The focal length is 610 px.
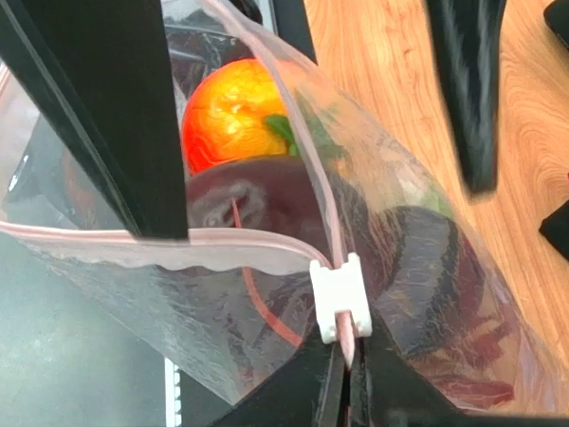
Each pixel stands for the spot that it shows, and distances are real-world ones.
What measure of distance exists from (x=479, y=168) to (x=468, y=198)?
1.279ft

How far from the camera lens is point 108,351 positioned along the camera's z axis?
50.9 cm

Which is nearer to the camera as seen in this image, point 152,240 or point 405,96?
point 152,240

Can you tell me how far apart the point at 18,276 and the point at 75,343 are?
0.105m

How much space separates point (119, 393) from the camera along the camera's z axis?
0.485 m

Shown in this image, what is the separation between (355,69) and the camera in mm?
602

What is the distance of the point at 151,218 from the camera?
0.356 feet

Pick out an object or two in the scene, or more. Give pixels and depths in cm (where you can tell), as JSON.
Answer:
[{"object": "pink zipper", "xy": [119, 237]}, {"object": "white slider", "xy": [342, 298], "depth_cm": 12.1}]

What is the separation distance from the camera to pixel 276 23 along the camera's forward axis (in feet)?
2.241

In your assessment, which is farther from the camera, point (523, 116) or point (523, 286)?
point (523, 116)

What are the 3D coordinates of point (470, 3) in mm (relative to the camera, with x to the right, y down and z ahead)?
(24, -27, 78)

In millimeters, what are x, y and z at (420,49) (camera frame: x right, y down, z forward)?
(133, -158, 590)

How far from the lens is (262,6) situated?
0.697 metres

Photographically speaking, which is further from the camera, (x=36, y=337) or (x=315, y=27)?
(x=315, y=27)

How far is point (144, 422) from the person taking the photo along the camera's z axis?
0.464 metres

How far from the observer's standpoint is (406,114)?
55.0 centimetres

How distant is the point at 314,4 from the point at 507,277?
15.11 inches

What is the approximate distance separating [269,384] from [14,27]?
6.3 cm
